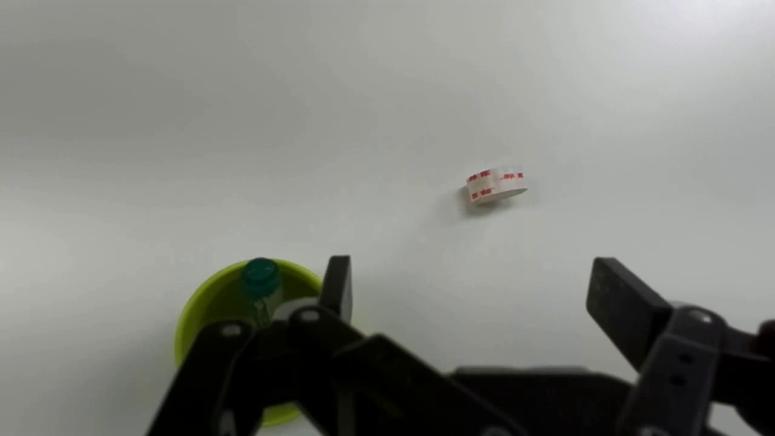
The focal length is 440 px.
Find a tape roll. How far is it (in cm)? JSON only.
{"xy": [496, 183], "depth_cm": 32.2}
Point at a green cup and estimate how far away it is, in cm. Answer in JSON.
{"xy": [219, 303], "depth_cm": 27.6}
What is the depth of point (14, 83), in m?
0.316
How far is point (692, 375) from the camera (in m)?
0.087
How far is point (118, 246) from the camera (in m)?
0.311
